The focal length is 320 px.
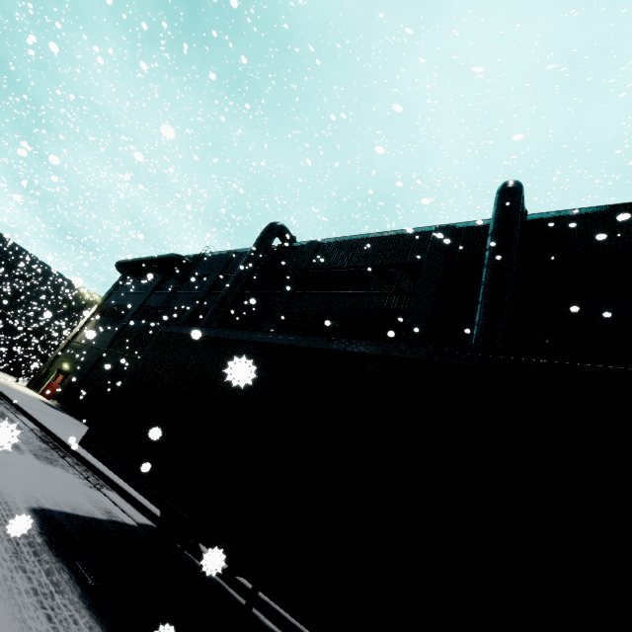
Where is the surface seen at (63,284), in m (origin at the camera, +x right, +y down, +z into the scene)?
(-39.95, -4.92, 50.03)

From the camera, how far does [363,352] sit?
4.06 metres

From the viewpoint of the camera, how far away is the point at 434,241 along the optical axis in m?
15.2

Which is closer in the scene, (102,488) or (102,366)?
(102,488)

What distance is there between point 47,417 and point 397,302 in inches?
703

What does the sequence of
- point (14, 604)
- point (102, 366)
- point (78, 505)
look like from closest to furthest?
point (14, 604), point (78, 505), point (102, 366)

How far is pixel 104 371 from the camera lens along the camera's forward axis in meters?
23.1

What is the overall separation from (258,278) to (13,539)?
17.7 metres

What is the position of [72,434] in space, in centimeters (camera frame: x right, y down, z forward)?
(-1053, 515, 1367)

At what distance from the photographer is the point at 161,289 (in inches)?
1080

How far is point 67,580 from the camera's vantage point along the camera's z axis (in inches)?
161

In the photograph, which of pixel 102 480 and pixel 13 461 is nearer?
pixel 13 461

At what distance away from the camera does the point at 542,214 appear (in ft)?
43.5

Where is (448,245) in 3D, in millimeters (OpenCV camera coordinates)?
(6160, -3275, 14656)

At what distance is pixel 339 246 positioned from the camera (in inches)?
746

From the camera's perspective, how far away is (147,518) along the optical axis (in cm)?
773

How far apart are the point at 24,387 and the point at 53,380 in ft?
7.85

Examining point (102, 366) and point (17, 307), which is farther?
point (17, 307)

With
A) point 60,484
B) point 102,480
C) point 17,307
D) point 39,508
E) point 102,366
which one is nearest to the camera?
point 39,508

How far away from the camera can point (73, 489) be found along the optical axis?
7711 mm

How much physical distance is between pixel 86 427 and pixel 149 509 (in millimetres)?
14564

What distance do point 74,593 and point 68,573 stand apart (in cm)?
50

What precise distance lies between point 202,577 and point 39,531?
9.31ft
